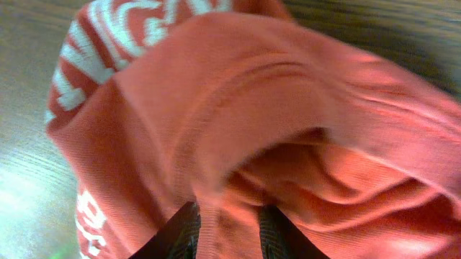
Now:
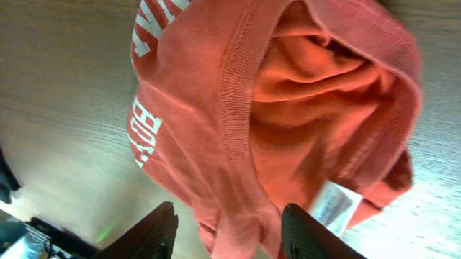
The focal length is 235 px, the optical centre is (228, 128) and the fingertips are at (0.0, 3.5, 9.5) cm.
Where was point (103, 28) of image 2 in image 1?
[28, 40]
